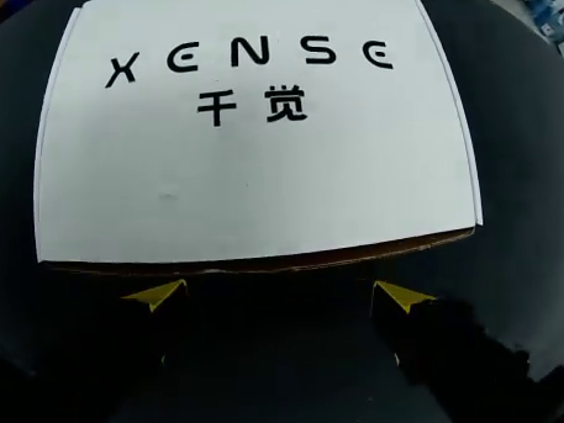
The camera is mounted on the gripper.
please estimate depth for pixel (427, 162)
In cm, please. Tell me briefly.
The distance from the camera to pixel (427, 162) is 8.6 cm.
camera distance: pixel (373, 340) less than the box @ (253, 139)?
no
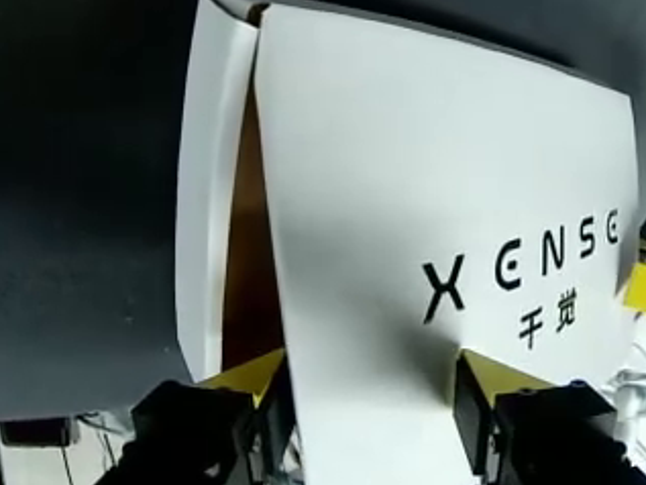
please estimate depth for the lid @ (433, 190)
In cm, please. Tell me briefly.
The distance from the camera to the lid @ (433, 190) is 10.2 cm.
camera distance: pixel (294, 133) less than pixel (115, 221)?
yes
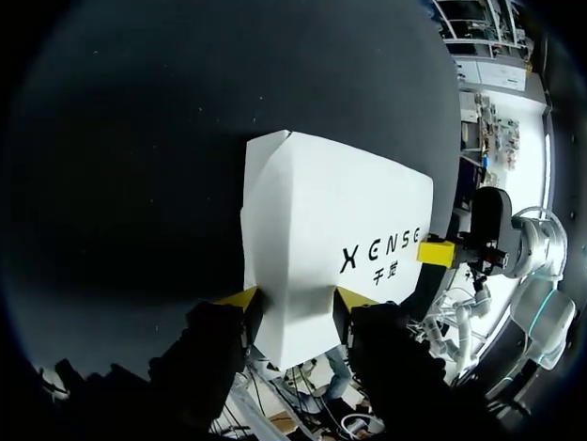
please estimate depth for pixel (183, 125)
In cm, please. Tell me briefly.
The distance from the camera to pixel (183, 125) is 8.1 cm.
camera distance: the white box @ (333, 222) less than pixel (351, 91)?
yes
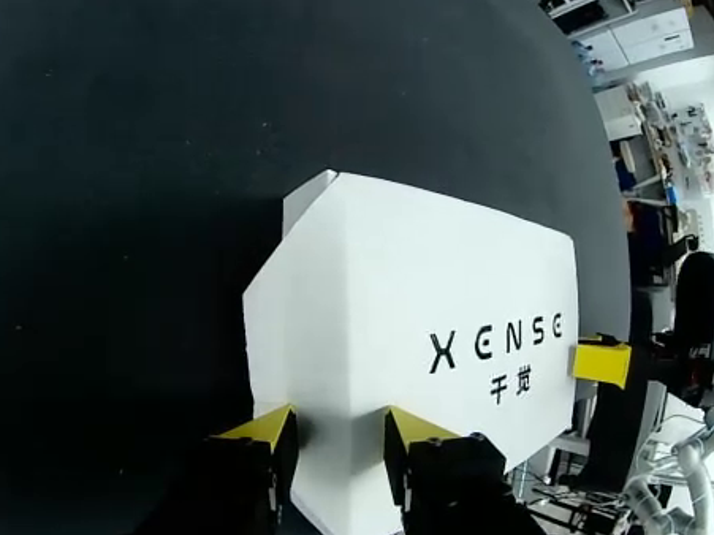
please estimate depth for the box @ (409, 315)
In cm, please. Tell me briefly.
The distance from the camera to the box @ (409, 315) is 12.0 cm.
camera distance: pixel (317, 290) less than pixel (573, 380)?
yes
